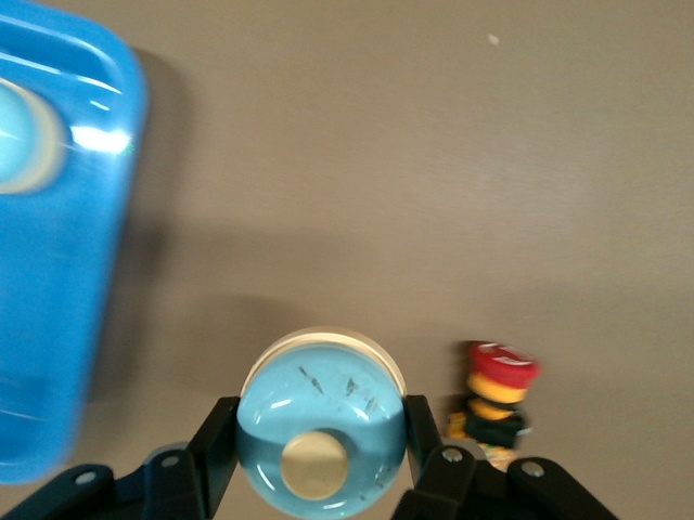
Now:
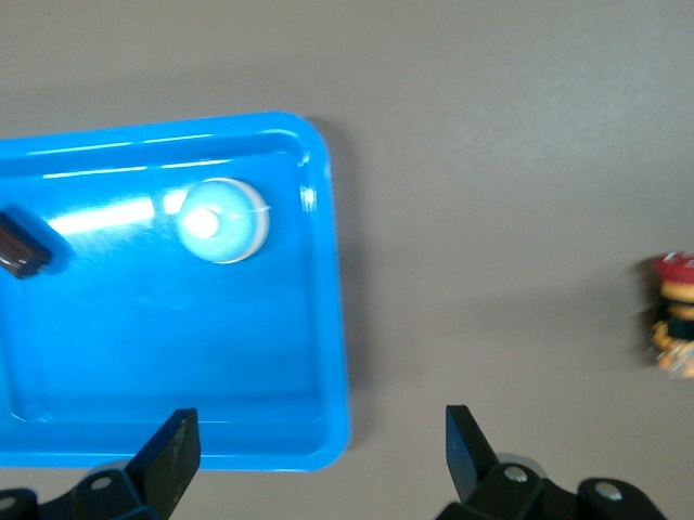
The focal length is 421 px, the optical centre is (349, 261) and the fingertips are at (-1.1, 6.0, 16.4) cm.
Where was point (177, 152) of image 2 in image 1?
out of view
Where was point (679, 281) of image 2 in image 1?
[485, 373]
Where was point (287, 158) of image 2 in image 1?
[98, 88]
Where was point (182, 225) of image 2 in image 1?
out of view
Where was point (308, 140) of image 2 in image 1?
[127, 74]
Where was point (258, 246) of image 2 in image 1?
[33, 184]
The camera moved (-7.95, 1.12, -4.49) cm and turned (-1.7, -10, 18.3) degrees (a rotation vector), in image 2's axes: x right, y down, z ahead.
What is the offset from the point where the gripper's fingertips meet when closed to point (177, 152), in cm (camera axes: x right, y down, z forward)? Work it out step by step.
Same point in image 1: out of view, so can't triangulate
Depth ≈ 30.6 cm
Right of the camera = (x − centre x) × depth ÷ focal length = (177 − 349) × 30.6 ÷ 421 = -12.5 cm
Down from the camera = (y − centre y) × depth ÷ focal length = (152 − 261) × 30.6 ÷ 421 = -7.9 cm
Offset = (right, down, depth) − fingertips = (-12.5, -7.9, 30.6) − (-1.1, 6.0, 16.4) = (-11.4, -13.9, 14.2) cm
Between the fingers? no
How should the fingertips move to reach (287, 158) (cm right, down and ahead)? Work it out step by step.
Same point in image 1: (98, 88)
Lens distortion: small
Without the rotation = (98, 88) rotated by (1.7, 10, -18.3) degrees = (148, 160)
Shift in x = 148 − 287 = -139 px
Pixels from centre = 148 − 349 = -201 px
Depth = (focal length × move right − pixels from centre × move ahead) ÷ shift = (421 × (-7.95) − (-201) × (-4.49)) ÷ (-139) = (-3346.95 − 902.49) ÷ (-139) = -4249.44 ÷ (-139) = 30.6 cm
Right of the camera = (x − centre x) × depth ÷ focal length = (287 − 349) × 30.6 ÷ 421 = -4.5 cm
Down from the camera = (y − centre y) × depth ÷ focal length = (158 − 261) × 30.6 ÷ 421 = -7.5 cm
Offset = (right, down, depth) − fingertips = (-4.5, -7.5, 30.6) − (-1.1, 6.0, 16.4) = (-3.4, -13.5, 14.2) cm
Between the fingers? no
